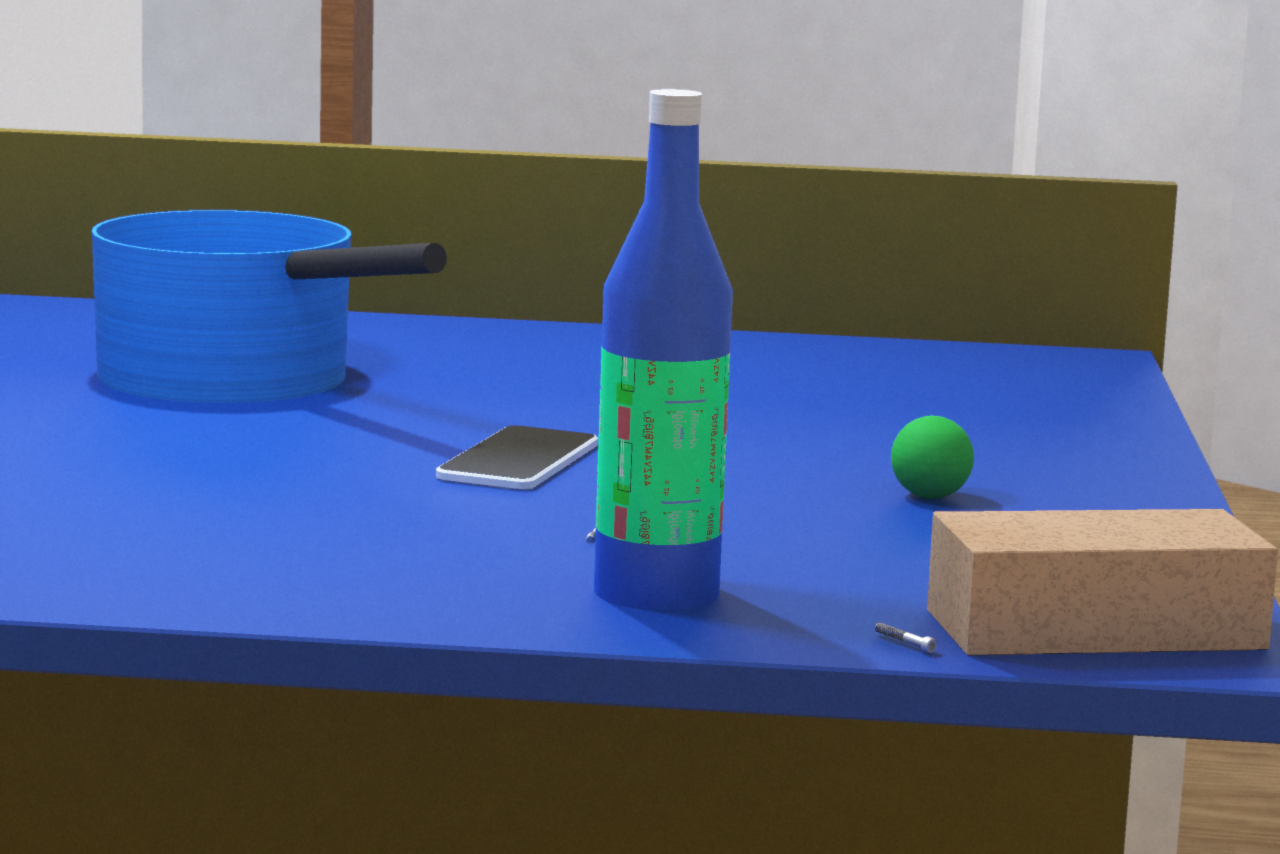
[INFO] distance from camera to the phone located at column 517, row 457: 1.99 m
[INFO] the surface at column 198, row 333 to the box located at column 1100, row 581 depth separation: 0.52 m
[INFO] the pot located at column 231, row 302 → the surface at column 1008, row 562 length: 0.76 m
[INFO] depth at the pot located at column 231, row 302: 2.14 m
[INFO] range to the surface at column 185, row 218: 2.31 m
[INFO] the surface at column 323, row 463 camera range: 1.99 m
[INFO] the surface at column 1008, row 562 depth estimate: 1.61 m
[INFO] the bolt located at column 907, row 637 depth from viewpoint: 1.63 m
